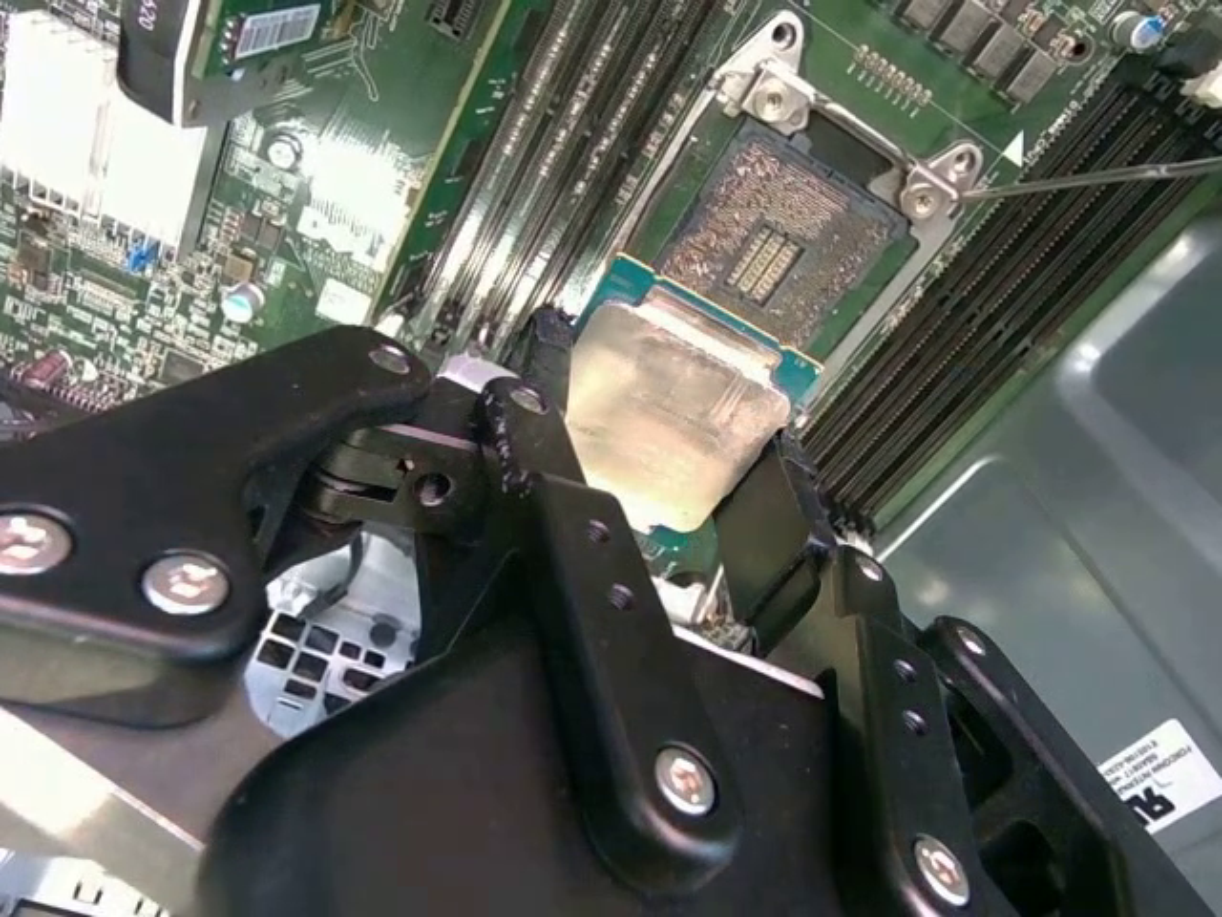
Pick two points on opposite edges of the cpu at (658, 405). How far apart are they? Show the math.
True size ~ 4.1 cm
Opposite edges: (571, 356), (754, 460)
Size in the image = sqrt((754 - 571)**2 + (460 - 356)**2) = 210 px
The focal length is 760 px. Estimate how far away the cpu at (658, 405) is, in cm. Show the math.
Distance from the camera = focal length * true size / size in the image = 760 * 4.1 / 210 = 14.8 cm
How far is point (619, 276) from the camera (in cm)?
13.3
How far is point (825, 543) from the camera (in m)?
0.126
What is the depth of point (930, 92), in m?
0.179
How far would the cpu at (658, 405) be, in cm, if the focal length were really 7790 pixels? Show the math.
Distance from the camera = focal length * true size / size in the image = 7790 * 4.1 / 210 = 152.1 cm
